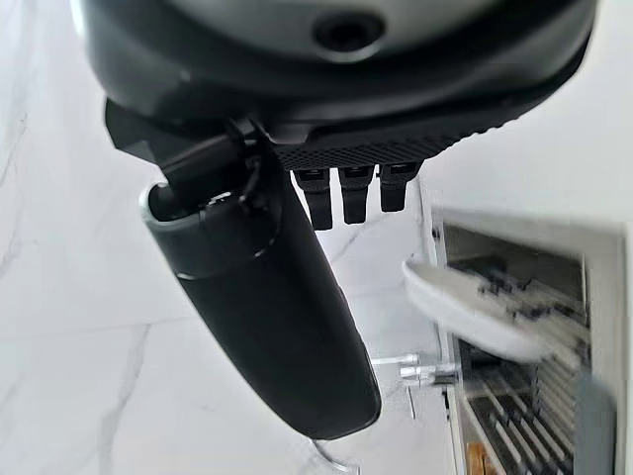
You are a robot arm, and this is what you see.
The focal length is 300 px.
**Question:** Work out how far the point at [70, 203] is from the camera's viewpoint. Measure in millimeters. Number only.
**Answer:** 635

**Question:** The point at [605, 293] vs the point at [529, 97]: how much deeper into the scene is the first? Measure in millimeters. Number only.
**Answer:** 83

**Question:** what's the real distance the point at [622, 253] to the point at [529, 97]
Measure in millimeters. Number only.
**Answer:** 119

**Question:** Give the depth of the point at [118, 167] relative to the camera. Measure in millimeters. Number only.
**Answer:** 616

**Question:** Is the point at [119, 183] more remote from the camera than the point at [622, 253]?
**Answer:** yes

